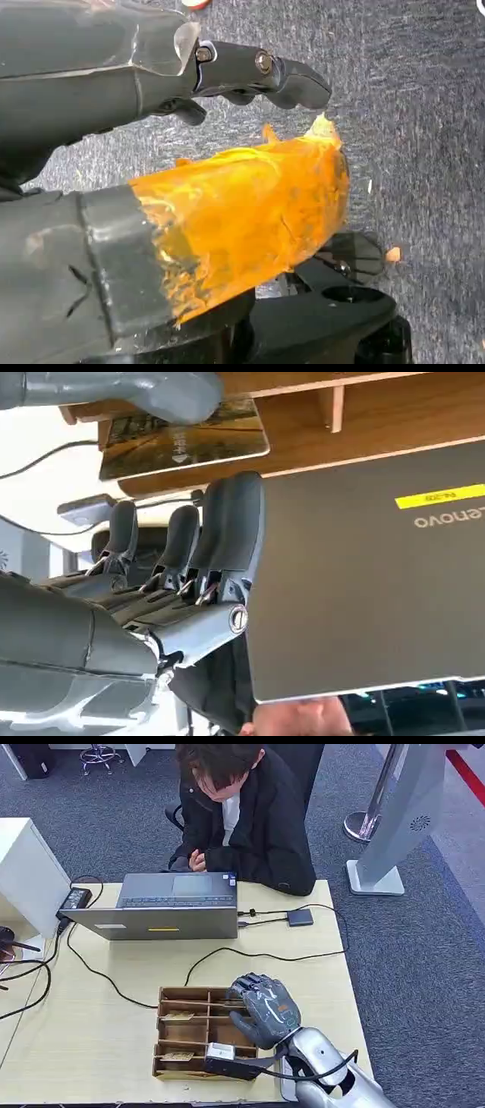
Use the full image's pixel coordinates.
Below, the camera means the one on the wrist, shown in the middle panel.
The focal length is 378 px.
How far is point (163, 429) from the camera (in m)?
0.14
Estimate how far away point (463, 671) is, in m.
0.24
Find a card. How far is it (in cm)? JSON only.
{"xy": [193, 436], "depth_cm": 13.0}
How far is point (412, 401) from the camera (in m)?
0.17
